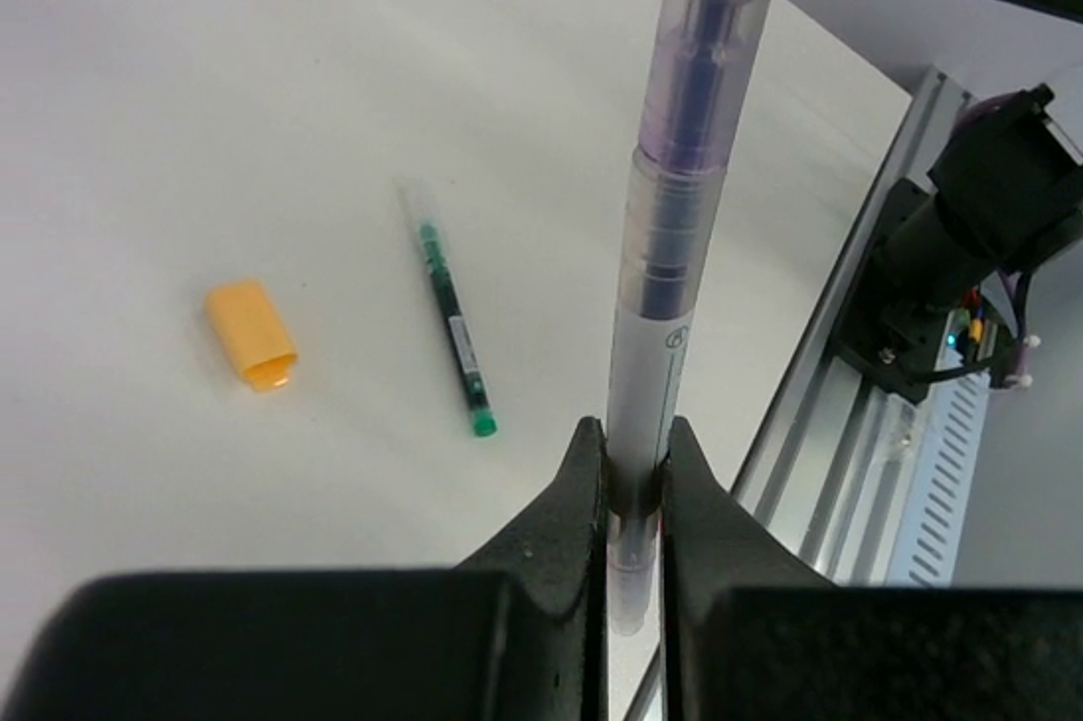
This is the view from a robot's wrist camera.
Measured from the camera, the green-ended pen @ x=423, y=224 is 15.4 inches away.
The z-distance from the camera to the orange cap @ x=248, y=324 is 12.2 inches.
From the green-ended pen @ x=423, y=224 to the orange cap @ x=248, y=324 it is 4.2 inches.
